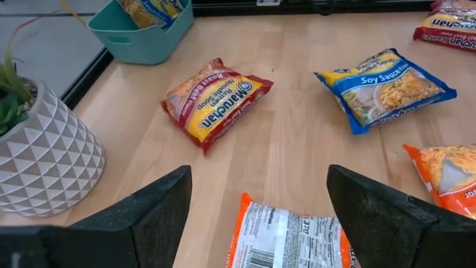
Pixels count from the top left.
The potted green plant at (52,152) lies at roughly 249 millimeters from the camera.
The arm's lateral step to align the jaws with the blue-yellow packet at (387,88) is 176 millimeters right.
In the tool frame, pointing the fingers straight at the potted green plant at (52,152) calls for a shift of 206 millimeters left and 45 millimeters down.
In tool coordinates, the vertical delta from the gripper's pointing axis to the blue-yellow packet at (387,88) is 9 millimeters up.
